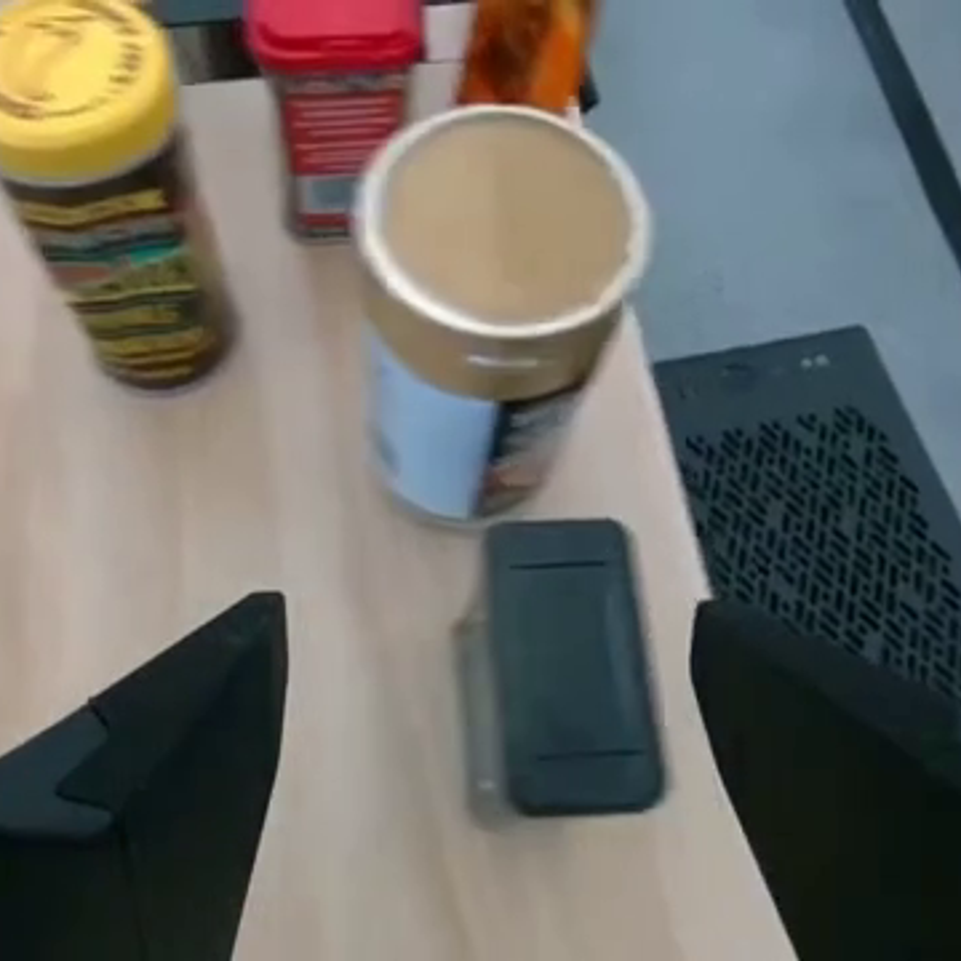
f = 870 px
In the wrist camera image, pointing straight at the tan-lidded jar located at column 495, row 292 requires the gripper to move up.
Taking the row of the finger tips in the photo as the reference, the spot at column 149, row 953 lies below it.
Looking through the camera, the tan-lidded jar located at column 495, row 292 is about 0.166 m away.
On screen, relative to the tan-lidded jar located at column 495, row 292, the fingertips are lower.
